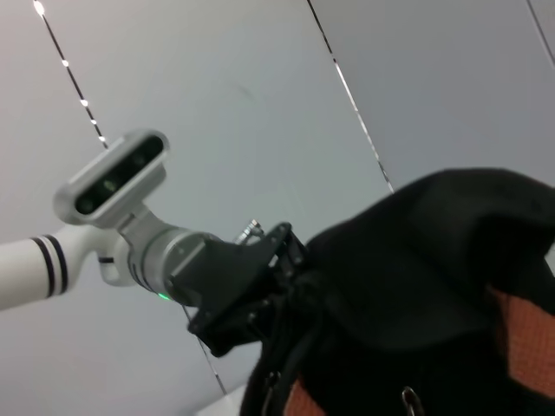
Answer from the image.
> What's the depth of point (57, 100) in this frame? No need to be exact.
Approximately 764 mm
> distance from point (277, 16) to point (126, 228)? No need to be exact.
Approximately 599 mm
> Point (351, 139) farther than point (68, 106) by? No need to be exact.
Approximately 137 mm
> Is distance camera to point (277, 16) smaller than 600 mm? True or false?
False
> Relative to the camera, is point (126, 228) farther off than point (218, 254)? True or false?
True
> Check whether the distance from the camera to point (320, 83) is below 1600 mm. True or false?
True
